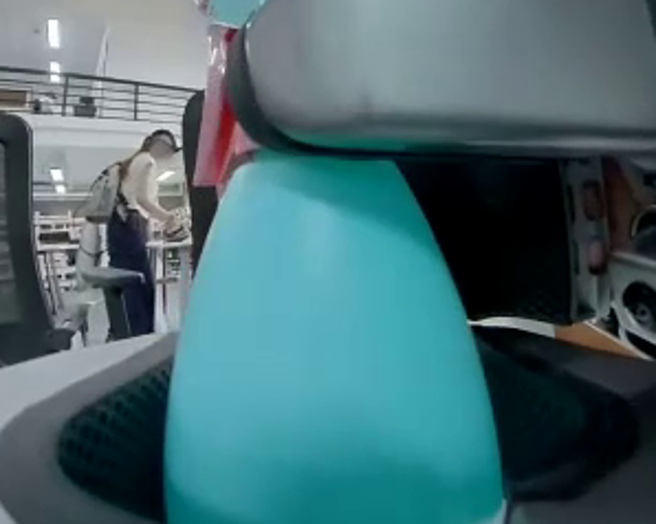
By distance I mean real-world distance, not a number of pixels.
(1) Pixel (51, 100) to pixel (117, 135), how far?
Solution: Straight line: 122cm.
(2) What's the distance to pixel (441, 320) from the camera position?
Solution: I'd say 8cm.
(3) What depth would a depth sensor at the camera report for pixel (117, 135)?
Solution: I'd estimate 429cm.
